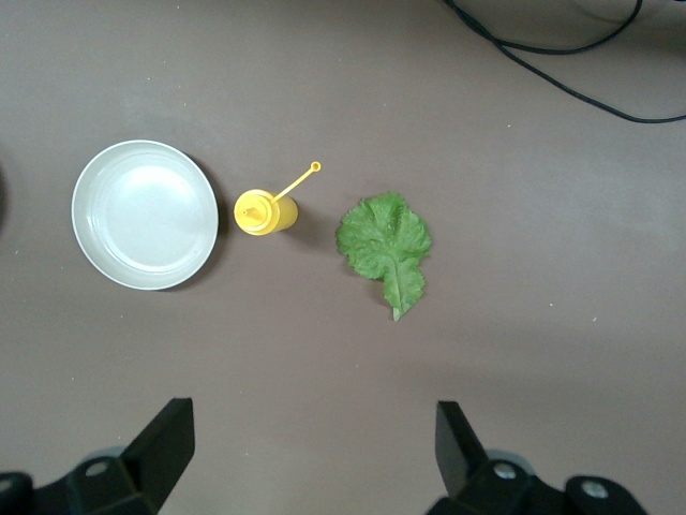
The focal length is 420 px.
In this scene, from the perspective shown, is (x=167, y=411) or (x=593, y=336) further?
(x=593, y=336)

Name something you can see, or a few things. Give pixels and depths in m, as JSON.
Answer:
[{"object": "lettuce leaf", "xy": [386, 241], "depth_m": 0.547}]

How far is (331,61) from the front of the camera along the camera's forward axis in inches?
21.32

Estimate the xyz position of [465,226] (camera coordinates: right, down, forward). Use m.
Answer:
(0.162, -0.044, 0.561)

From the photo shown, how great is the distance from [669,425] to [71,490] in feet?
2.41

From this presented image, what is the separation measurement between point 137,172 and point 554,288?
590 mm

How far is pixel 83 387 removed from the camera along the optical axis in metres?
0.60

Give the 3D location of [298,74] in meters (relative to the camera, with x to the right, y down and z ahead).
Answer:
(-0.062, -0.243, 0.545)

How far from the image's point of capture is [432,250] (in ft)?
1.86

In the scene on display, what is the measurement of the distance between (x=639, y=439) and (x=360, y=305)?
44.1 centimetres

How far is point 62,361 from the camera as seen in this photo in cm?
60.1

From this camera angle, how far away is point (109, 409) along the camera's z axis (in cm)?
60.7

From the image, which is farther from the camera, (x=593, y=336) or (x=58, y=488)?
(x=593, y=336)

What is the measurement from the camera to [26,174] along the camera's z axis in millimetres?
573

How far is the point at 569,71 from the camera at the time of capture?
0.53 meters

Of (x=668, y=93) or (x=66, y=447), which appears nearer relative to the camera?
(x=668, y=93)

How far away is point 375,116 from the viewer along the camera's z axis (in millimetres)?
548

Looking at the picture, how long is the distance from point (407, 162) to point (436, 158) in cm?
3.9
